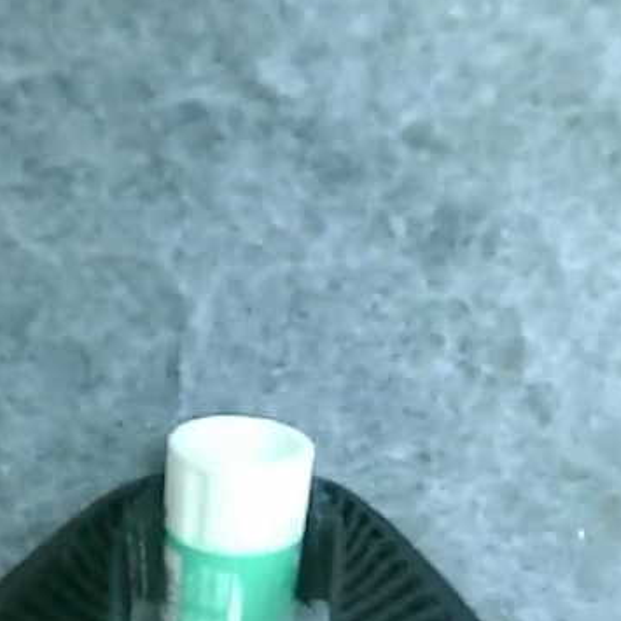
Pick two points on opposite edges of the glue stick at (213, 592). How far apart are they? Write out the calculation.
True span: about 1.8 cm
Opposite edges: (167, 590), (295, 598)
Span in the image = sqrt((295 - 167)^2 + (598 - 590)^2) = 128 px
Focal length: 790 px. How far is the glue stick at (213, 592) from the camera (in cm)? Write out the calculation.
Depth = focal length * true span / span in the image = 790 * 1.8 / 128 = 11.1 cm
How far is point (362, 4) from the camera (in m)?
0.101
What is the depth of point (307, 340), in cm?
11.2
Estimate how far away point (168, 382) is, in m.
0.114
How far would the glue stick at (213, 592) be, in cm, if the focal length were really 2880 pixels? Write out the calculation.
Depth = focal length * true span / span in the image = 2880 * 1.8 / 128 = 40.5 cm
